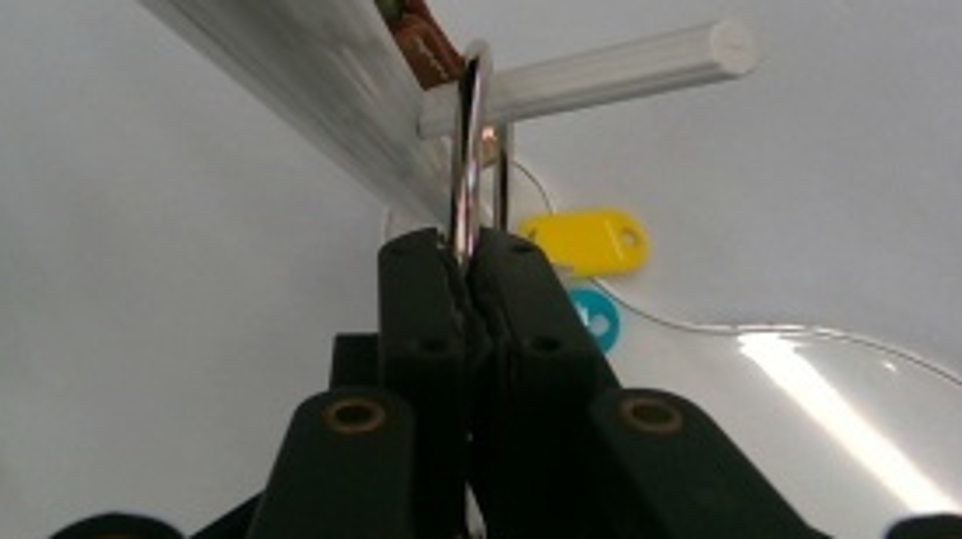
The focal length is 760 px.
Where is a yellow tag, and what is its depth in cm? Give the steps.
Pixel: (596, 243)
Endpoints: (582, 211), (582, 274)
Apparent span = 274 - 211 = 63 px
True span ≈ 2.0 cm
Distance from the camera = focal length * true span / apparent span = 760 * 2.0 / 63 = 24.1 cm
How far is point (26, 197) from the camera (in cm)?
30.5
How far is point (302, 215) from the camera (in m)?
0.275
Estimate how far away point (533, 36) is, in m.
0.263
